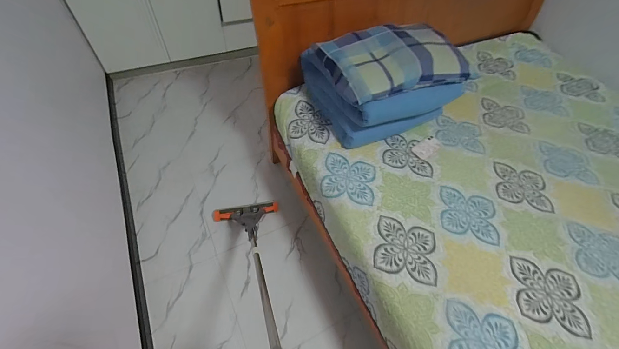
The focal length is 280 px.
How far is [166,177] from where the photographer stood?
1.585m

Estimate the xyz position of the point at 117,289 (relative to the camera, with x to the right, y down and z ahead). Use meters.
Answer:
(-0.739, 0.442, 1.083)

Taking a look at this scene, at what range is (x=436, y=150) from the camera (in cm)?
115.1

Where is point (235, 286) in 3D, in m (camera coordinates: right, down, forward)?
(-0.339, 0.515, 1.292)

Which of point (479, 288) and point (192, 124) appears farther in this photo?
point (192, 124)

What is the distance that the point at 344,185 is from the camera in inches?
41.15

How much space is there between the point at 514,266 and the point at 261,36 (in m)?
1.231

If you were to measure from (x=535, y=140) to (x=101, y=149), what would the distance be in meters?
1.990

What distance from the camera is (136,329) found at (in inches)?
41.56

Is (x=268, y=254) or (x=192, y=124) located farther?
(x=192, y=124)

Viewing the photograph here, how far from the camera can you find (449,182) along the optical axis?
3.600 feet

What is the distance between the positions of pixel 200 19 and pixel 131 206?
1.356 m

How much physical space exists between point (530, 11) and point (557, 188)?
91.9 cm

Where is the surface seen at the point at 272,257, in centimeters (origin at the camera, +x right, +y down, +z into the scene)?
(-18.4, 40.7, 138.4)

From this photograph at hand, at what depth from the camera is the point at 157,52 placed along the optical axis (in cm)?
195.6

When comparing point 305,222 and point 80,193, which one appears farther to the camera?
point 305,222

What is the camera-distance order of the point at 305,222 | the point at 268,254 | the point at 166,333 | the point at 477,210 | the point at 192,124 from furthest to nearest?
the point at 192,124 > the point at 305,222 > the point at 268,254 > the point at 166,333 > the point at 477,210

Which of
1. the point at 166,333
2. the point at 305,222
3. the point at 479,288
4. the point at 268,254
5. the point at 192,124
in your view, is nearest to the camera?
the point at 479,288

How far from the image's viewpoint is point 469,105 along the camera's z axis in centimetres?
126.3

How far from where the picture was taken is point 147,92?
1983 millimetres

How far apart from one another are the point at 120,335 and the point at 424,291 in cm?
102.9

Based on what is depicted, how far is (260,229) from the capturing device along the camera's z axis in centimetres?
143.9

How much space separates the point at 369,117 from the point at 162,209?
1.161m
